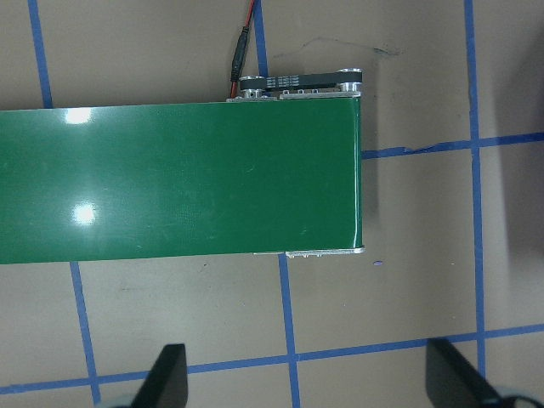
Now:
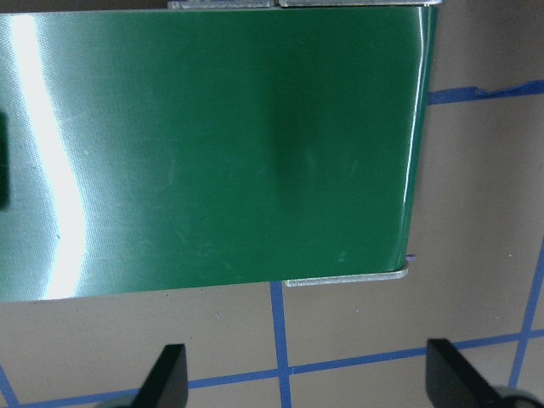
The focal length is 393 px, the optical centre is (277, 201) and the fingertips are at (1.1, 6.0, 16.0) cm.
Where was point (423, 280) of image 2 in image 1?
[391, 283]
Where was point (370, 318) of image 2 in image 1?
[355, 313]
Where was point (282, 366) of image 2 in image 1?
[291, 353]
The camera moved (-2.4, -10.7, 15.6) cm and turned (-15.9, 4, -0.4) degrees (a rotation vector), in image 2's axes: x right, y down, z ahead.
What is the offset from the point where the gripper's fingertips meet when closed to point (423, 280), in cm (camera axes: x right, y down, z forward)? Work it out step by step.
In image 1: (391, 283)
Lens distortion: small
Corrected for the turn = (391, 283) rotated by (15.9, -4, 0.4) degrees = (360, 173)
Shift in y = 173 - 280 = -107 px
Pixels from centre = 173 - 201 = -28 px
Depth = (focal length * move down - pixels from centre * move ahead) / shift = (393 * (-10.7) - (-28) * 15.6) / (-107) = (-4205.1 - (-436.8)) / (-107) = -3768.3 / (-107) = 35.2 cm
Right of the camera = (x - centre x) * depth / focal length = (423 - 277) * 35.2 / 393 = 13.1 cm
Down from the camera = (y - centre y) * depth / focal length = (280 - 201) * 35.2 / 393 = 7.1 cm
From the fingertips = (right, down, depth) - fingertips = (13.1, 7.1, 35.2) - (1.1, 6.0, 16.0) = (12.0, 1.1, 19.2) cm
Between the fingers? no
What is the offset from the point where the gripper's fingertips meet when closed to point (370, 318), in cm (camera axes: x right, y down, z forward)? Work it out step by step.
In image 1: (355, 313)
Lens distortion: small
Corrected for the turn = (355, 313) rotated by (15.9, -4, 0.4) degrees = (324, 201)
Shift in y = 201 - 318 = -117 px
Pixels from centre = 201 - 201 = 0 px
Depth = (focal length * move down - pixels from centre * move ahead) / shift = (393 * (-10.7) - 0 * 15.6) / (-117) = (-4205.1 - 0) / (-117) = -4205.1 / (-117) = 35.9 cm
Right of the camera = (x - centre x) * depth / focal length = (370 - 277) * 35.9 / 393 = 8.5 cm
Down from the camera = (y - centre y) * depth / focal length = (318 - 201) * 35.9 / 393 = 10.7 cm
From the fingertips = (right, down, depth) - fingertips = (8.5, 10.7, 35.9) - (1.1, 6.0, 16.0) = (7.4, 4.7, 19.9) cm
Between the fingers? no
